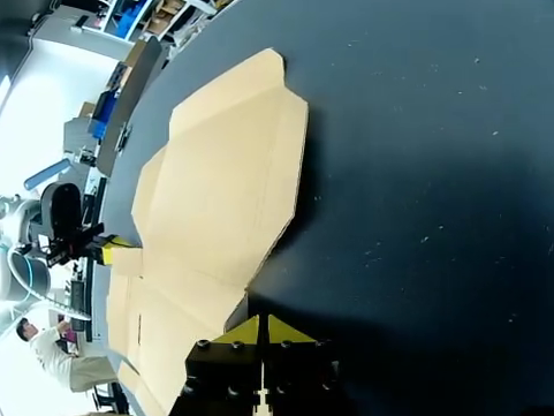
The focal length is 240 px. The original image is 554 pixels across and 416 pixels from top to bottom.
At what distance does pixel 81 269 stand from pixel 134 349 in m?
1.403

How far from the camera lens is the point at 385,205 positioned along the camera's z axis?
9.4cm

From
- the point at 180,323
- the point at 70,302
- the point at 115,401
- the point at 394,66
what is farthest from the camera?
the point at 115,401

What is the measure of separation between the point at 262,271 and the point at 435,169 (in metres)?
0.101

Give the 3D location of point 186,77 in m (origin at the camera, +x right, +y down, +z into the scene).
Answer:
(-0.138, -0.208, 0.323)

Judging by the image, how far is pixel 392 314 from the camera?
0.080m

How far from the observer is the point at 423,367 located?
6.5 centimetres

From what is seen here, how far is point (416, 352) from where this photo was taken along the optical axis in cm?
6.9

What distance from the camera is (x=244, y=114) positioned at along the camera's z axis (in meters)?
0.177

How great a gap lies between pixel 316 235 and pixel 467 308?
0.247 feet

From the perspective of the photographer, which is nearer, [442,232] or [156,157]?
[442,232]

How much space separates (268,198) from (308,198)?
0.079 feet

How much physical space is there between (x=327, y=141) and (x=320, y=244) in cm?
5.3

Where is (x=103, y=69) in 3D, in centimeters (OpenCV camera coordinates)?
(-231.6, -199.5, 228.7)

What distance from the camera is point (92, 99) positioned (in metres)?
2.350

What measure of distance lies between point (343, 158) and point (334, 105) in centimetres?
3.4

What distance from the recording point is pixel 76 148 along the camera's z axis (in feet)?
7.091

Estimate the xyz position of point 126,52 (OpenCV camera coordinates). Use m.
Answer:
(-2.023, -2.246, 2.372)

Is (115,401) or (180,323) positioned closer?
(180,323)

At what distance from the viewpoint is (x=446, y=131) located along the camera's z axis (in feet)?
0.264

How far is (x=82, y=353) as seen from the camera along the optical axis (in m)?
1.783

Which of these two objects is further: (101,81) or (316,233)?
(101,81)

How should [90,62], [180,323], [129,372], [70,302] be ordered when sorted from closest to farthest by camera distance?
[180,323]
[129,372]
[70,302]
[90,62]
